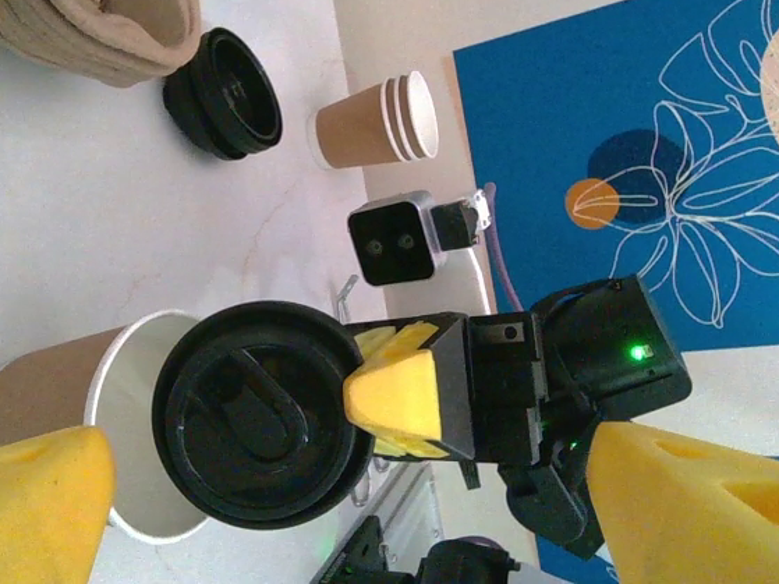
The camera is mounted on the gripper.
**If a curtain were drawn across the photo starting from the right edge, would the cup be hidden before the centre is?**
no

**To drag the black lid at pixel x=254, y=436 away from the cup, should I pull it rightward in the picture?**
yes

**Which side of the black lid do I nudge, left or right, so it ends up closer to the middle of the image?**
left

